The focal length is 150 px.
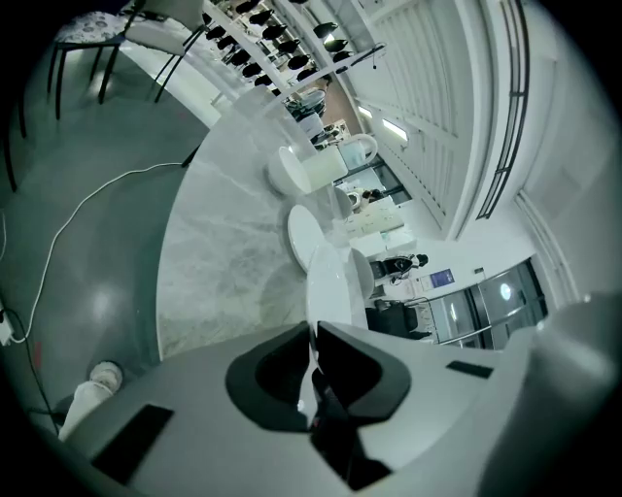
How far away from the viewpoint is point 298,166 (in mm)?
269

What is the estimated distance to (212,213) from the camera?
0.134 metres

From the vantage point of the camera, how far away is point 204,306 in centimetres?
10.1

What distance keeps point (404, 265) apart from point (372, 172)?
3.504 metres

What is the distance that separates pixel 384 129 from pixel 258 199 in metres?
5.333

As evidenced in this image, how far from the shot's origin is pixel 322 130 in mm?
1512

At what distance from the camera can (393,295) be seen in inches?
99.86

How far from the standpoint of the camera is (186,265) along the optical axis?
9.9 centimetres

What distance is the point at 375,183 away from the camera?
4006 mm

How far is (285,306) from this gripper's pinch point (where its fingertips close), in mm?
91

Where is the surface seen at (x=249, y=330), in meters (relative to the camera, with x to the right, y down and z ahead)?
(-0.061, 0.079, 0.129)

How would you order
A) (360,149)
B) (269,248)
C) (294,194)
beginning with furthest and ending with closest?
(360,149)
(294,194)
(269,248)

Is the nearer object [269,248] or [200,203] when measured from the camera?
[200,203]

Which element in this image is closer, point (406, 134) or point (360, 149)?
point (360, 149)

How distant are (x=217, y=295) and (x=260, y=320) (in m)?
0.057

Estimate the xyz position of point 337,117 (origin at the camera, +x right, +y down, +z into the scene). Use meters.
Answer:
(0.861, -4.263, 3.726)

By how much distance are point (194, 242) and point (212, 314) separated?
0.064 meters

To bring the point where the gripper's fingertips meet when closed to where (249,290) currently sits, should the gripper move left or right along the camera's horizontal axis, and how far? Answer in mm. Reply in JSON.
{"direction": "left", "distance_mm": 73}

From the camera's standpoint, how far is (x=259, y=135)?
264 millimetres

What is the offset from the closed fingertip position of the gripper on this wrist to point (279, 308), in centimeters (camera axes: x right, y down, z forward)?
(-4.8, 2.0, 6.7)

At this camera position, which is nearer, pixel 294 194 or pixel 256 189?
pixel 256 189

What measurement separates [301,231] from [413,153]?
4.235m

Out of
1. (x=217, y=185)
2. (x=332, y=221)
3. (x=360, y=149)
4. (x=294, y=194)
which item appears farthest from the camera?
(x=332, y=221)

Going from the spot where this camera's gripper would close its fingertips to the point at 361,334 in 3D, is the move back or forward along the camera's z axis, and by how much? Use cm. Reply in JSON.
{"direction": "back", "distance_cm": 3.0}

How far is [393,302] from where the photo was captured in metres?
2.491

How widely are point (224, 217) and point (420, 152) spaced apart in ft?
13.281

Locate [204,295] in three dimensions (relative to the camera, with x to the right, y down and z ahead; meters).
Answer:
(-0.089, 0.038, 0.104)
